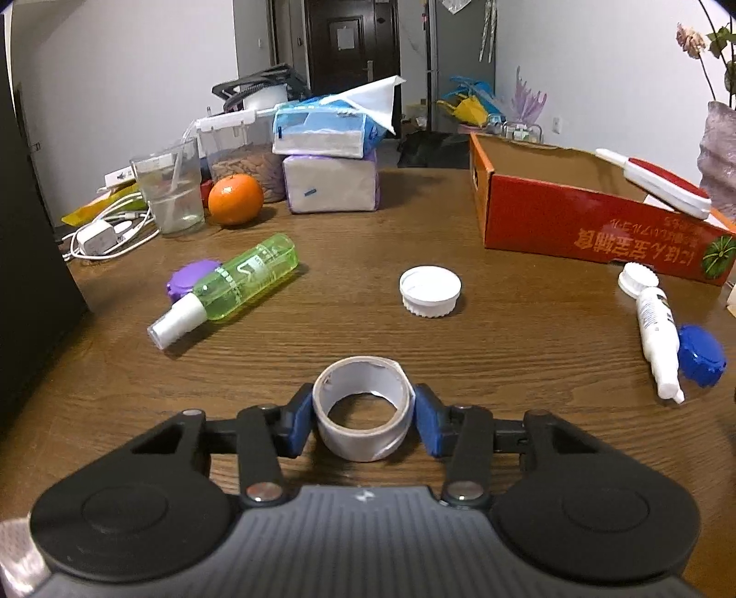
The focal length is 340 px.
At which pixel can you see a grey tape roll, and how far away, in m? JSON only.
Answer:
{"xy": [361, 440], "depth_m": 0.129}

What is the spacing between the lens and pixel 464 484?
0.062 metres

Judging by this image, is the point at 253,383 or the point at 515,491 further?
the point at 253,383

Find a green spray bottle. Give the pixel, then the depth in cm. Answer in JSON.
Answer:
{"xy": [230, 285], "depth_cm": 22.4}

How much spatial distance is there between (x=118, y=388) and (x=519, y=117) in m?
2.497

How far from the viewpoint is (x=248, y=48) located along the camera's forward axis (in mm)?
2038

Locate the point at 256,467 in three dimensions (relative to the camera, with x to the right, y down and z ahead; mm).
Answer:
(-25, 36, 69)

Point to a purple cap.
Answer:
(189,278)

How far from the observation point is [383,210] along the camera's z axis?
372 millimetres

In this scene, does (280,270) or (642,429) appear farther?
(280,270)

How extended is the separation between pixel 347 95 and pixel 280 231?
0.593 feet

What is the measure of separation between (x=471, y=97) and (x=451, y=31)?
0.689 m

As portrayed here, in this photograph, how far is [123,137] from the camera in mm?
2145

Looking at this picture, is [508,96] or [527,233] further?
[508,96]

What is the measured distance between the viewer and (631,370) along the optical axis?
6.76 inches

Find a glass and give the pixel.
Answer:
(168, 189)

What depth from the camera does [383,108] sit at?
0.356m

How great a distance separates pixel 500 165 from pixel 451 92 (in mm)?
2556

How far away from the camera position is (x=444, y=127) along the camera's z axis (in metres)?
2.574

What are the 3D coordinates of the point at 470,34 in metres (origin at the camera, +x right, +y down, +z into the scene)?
(0.849, -2.223, 2.062)

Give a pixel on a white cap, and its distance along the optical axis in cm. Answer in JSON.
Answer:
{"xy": [430, 290], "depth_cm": 22.3}

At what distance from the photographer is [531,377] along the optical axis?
0.586 feet
